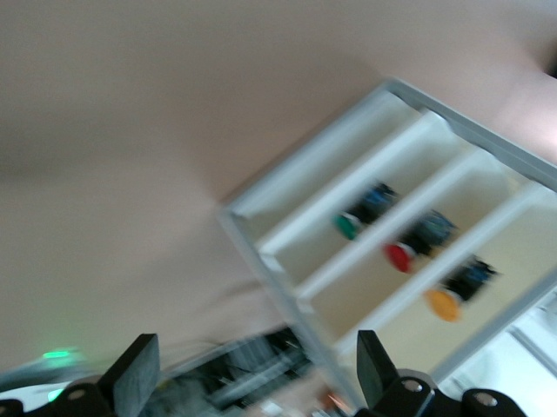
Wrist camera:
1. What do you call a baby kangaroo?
A joey
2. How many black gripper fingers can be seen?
There are two gripper fingers.
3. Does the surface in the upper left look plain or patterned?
It looks plain, with only soft shading across it.
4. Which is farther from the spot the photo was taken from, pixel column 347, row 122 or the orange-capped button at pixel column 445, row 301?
Probably pixel column 347, row 122.
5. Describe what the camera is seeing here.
A white tray split into long compartments sits at an angle on a pale brownish surface, with a few small dark items with bright ends inside it. Two black gripper fingers reach in from the bottom edge, and there is some dark clutter below the tray. The picture is rather blurry.
